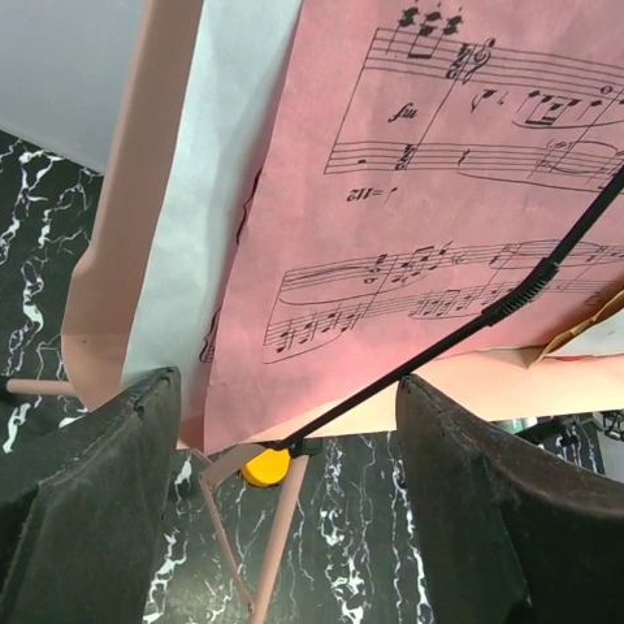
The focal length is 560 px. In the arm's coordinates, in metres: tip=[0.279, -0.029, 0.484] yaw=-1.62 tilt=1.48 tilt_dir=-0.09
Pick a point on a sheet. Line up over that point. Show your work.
Sheet: at (467, 111)
Spot straight below the gripper: (255, 409)
Error right in the picture ≈ 0.002 m
Error up in the picture ≈ 0.028 m
Picture right, in the arm's axes = (cos(yaw), sin(yaw)) = (cos(-1.62), sin(-1.62)) = (-0.049, -0.999)
Picture up, in the arm's axes = (-sin(yaw), cos(yaw)) = (0.999, -0.049)
Move = error right * picture right + error up * picture up = 0.002 * (-0.049, -0.999) + 0.028 * (0.999, -0.049) = (0.028, -0.003) m
Target = tip + move = (0.279, -0.029) + (0.028, -0.003) = (0.307, -0.032) m
Distance to move = sqrt(0.028^2 + (-0.003)^2) = 0.028 m
Lined up before moving (within 0.02 m)? 0.028 >= 0.02, so no
